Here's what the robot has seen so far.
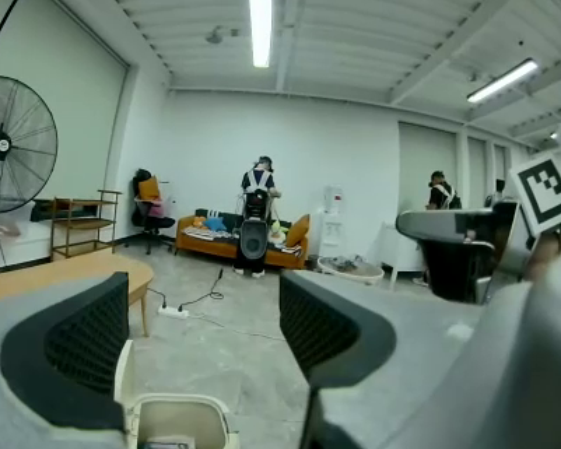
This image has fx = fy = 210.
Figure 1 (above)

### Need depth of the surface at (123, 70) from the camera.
About 1.72 meters.

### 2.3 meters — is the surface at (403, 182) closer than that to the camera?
No.

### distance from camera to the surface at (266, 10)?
About 1.17 meters.

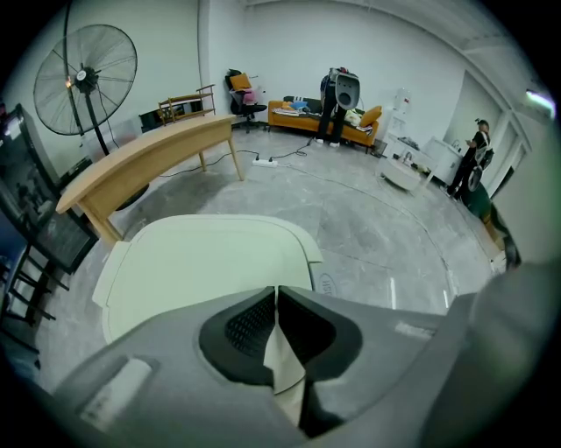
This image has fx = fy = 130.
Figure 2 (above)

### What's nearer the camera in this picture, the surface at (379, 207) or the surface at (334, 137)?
The surface at (379, 207).

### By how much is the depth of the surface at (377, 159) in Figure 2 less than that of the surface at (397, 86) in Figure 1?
1.19 meters.

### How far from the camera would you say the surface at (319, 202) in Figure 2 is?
About 0.82 meters.

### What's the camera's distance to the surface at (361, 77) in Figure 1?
About 2.73 meters.

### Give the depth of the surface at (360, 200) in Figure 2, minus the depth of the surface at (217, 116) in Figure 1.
-2.09 meters.

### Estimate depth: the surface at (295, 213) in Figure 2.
About 0.74 meters.

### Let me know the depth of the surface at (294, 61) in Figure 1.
About 2.38 meters.

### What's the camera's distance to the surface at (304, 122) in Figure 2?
About 1.68 meters.

